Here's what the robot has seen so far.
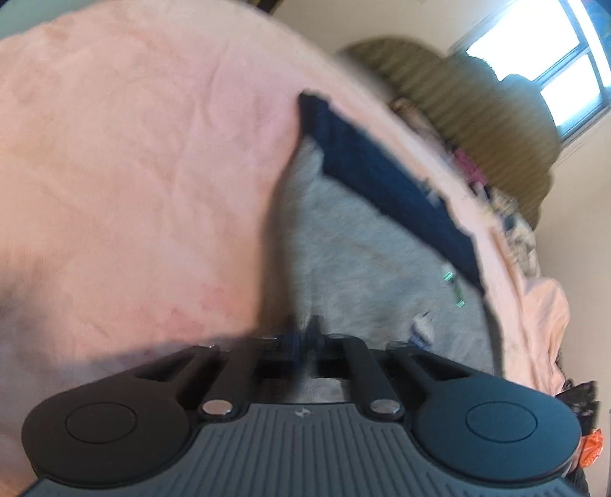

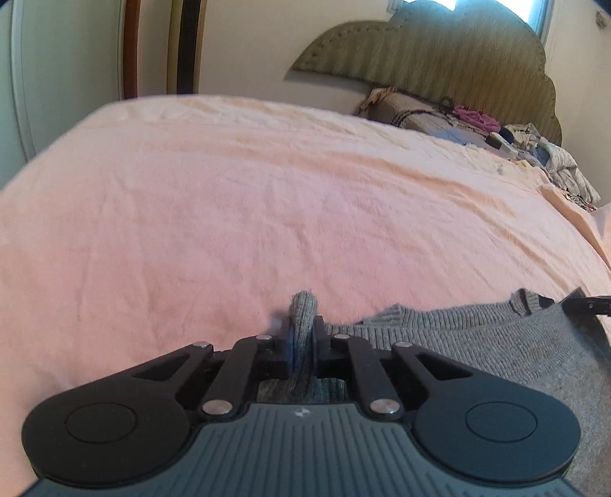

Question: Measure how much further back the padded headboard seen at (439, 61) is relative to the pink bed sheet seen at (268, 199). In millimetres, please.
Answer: roughly 782 millimetres

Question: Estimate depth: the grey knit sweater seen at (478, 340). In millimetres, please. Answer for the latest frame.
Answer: roughly 160 millimetres

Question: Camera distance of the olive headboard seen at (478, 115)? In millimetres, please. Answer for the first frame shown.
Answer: roughly 1243 millimetres

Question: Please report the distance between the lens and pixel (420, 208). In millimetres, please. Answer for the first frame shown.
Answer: roughly 352 millimetres

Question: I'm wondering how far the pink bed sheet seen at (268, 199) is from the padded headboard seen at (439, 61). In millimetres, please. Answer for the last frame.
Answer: roughly 1384 millimetres

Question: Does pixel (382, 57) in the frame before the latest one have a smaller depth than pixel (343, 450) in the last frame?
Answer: no

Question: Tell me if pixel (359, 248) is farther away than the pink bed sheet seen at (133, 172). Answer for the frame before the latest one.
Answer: yes

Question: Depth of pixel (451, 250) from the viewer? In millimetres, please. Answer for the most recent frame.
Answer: roughly 256 millimetres

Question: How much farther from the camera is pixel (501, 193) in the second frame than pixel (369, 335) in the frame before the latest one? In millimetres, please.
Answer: 236 millimetres

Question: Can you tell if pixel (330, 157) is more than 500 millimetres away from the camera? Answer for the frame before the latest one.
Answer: no

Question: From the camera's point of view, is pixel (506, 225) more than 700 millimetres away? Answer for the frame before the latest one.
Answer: yes

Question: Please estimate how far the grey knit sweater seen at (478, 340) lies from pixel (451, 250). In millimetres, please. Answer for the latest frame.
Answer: roughly 119 millimetres

